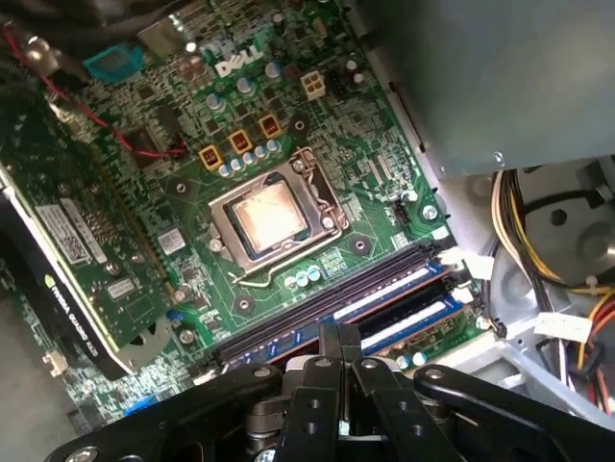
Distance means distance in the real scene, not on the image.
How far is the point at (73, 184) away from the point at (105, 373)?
8.7 cm
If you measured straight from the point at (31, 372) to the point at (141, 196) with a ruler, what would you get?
It's about 11.6 cm.
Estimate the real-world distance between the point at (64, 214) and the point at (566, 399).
About 23.4 cm.
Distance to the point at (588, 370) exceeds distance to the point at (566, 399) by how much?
3.5 cm, approximately.
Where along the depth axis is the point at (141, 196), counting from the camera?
Estimated at 21.4 cm.
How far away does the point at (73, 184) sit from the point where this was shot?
17.5 cm or so.
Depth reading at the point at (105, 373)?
Roughly 15.5 cm.
